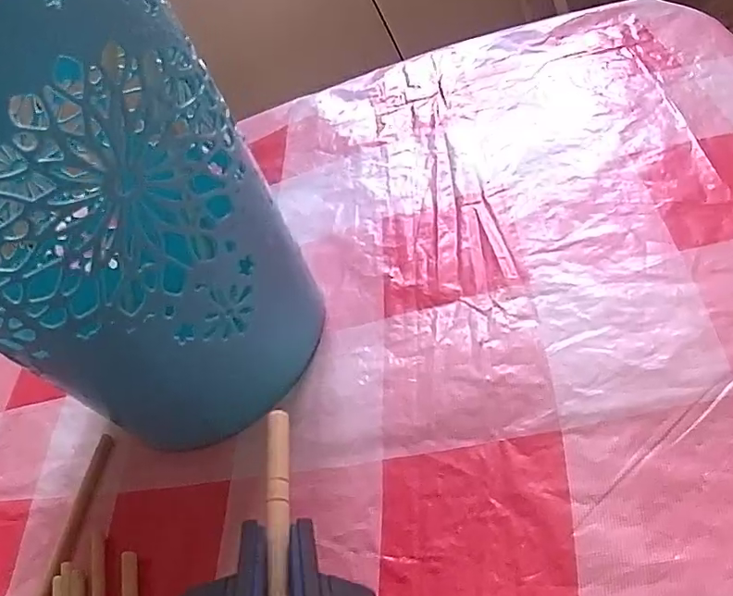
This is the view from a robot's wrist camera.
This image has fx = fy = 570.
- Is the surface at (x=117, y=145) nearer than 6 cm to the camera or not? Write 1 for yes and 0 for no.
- 0
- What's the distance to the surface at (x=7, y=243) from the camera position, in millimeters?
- Estimated at 120 mm.
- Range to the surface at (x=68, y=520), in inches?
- It's 7.7 in away.
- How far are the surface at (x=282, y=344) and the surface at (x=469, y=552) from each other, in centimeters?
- About 9.4 cm, straight-line.
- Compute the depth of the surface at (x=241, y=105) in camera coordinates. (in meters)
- I'd say 1.126 m.
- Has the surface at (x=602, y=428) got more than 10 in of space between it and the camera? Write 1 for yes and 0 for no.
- 0
